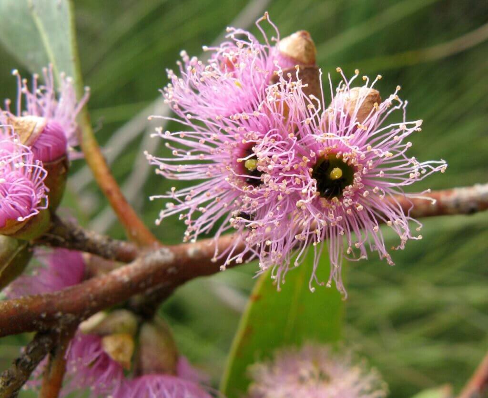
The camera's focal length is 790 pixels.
Report the point-to-point distance between the flower center disc @ (332,176) and the thin twig @ (112,187). Answer: 4.6 cm
Please determine how far apart the brown branch @ (87,241) and point (230,166) are. Answer: 2.9 cm
Give the depth of the flower center disc @ (332,176) relative to the camera. Answer: 11.3 cm
Length of the straight line joining point (255,307) and point (444,204)? Answer: 4.3 cm
What depth does the camera see the brown branch @ (87,241) at? Answer: 13.0 cm
